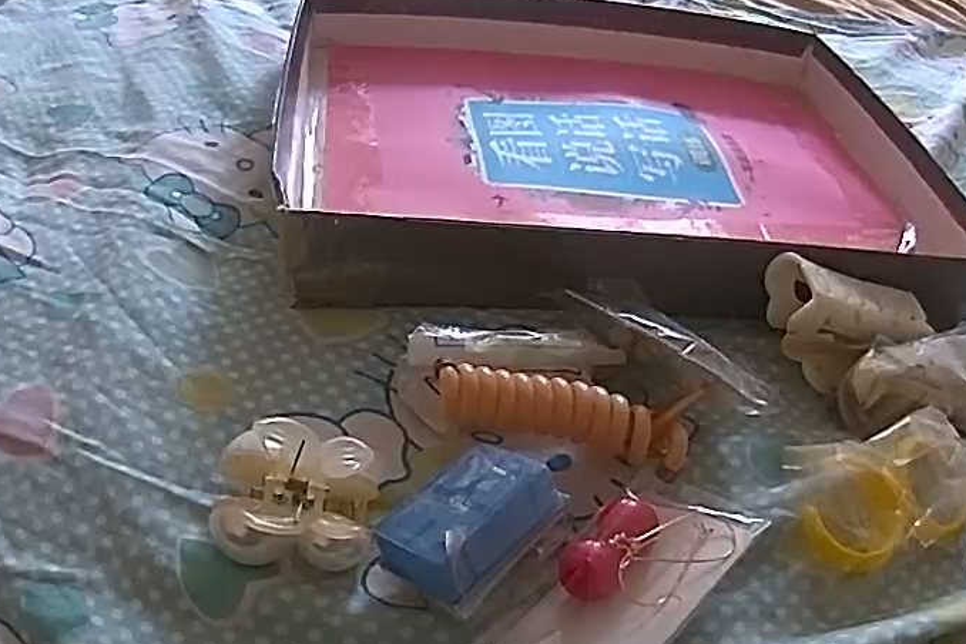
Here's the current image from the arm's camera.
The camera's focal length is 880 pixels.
Operator: Seen from the wrist camera, is moving the card toward the bag located at (866,520) a move to the right or to the left?
Robot: right
Operator: If the robot picked up the white comb clip located at (845,299), would it need to carry it left or right to reach the blue box located at (468,520)?
Robot: left
Operator: Would a person carrying the orange spiral clip located at (560,399) over to the white comb clip located at (845,299) have to move it toward the right or the left side of the photo?
Robot: right
Operator: In terms of the image's left and right, which way does the bag located at (866,520) go to reach the shallow dark box located at (354,285)?
Robot: left
Operator: Down or up in the picture: which way must the bag located at (866,520) go to end up at the white comb clip located at (845,299)?
Robot: up
Operator: Is the blue box located at (468,520) more than 1 cm in width? Yes or no?
Robot: yes
